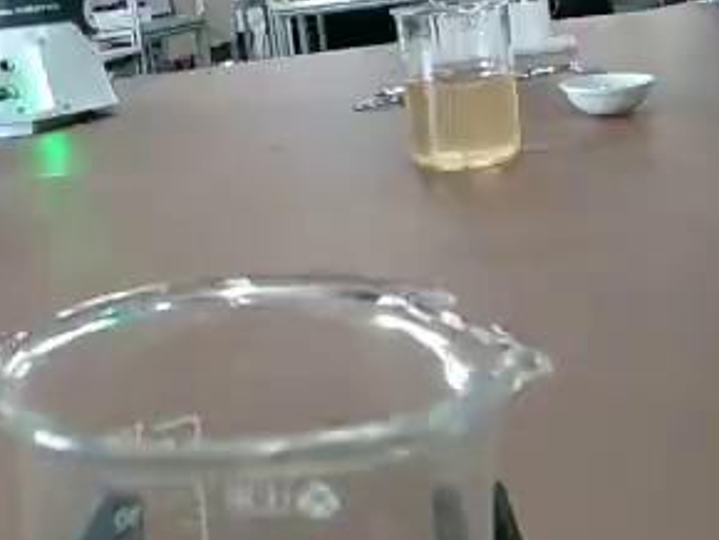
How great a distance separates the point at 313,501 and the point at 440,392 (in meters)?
0.034

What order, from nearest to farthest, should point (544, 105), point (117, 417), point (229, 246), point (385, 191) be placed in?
point (117, 417) < point (229, 246) < point (385, 191) < point (544, 105)

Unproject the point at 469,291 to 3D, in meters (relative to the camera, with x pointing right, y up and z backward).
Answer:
(0.043, -0.007, -0.374)

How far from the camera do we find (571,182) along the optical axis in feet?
1.723

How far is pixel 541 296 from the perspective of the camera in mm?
358

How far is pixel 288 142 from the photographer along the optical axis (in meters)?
0.782

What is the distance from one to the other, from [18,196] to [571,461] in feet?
1.800

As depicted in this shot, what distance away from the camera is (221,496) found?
0.318ft

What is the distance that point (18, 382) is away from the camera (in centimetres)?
13.0

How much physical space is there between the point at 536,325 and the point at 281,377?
20.2cm

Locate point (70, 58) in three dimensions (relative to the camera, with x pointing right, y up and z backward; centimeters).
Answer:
(-33.1, 24.4, -108.0)

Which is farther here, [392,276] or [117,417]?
[392,276]

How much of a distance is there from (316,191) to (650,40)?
0.738m

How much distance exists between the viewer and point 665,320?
32.0 centimetres

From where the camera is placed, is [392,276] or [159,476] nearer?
[159,476]

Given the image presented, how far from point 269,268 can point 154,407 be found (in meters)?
0.302

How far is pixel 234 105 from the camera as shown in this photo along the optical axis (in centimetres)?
110.6

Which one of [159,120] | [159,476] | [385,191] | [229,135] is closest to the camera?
[159,476]

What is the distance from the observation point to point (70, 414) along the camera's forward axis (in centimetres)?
12.7

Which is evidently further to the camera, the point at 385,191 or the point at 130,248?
the point at 385,191

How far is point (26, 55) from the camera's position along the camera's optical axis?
1.045 metres

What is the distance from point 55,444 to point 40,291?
367 millimetres

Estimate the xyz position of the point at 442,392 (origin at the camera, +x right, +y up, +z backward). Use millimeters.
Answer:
(11, -15, -126)
